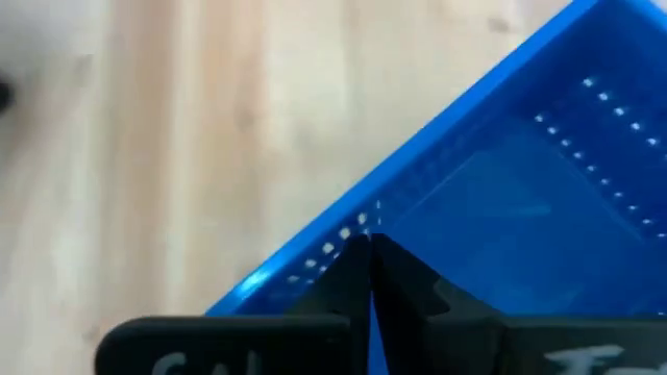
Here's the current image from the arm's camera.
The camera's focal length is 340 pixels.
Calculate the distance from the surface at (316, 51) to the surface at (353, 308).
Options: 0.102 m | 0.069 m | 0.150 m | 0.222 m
0.150 m
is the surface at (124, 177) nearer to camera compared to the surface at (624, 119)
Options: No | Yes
No
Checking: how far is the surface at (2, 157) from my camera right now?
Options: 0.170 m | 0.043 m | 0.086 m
0.170 m
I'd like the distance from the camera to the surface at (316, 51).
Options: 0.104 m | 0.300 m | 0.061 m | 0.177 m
0.177 m
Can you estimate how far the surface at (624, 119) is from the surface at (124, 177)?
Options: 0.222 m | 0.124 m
0.222 m
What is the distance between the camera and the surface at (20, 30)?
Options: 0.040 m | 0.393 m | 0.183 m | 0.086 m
0.183 m
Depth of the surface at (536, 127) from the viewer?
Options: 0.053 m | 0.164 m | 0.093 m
0.164 m
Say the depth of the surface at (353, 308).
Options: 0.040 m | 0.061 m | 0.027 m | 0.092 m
0.061 m
